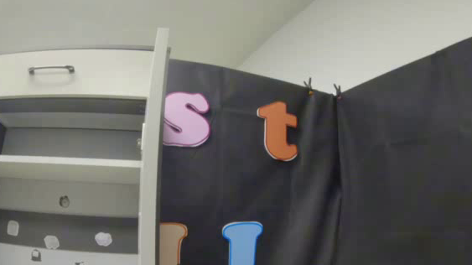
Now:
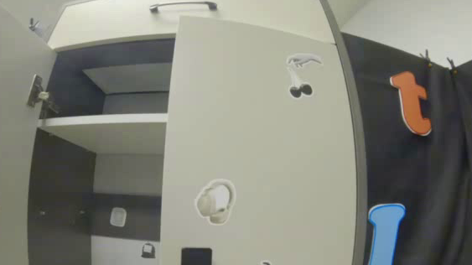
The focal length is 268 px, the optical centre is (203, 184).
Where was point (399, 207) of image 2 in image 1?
[255, 224]
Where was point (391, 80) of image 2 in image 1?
[257, 111]
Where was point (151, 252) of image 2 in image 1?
[37, 257]
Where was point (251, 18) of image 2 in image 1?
[97, 78]
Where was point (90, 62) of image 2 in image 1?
out of view
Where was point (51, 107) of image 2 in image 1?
out of view
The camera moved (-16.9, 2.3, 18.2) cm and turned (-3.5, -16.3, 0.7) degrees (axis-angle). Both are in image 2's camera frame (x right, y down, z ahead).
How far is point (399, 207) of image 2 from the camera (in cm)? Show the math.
In image 1: (255, 224)
Lens distortion: too large to triangulate
Depth by eye ≈ 70.4 cm
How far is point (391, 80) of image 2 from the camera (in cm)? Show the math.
In image 1: (257, 111)
Lens distortion: too large to triangulate
Depth by eye ≈ 71.9 cm
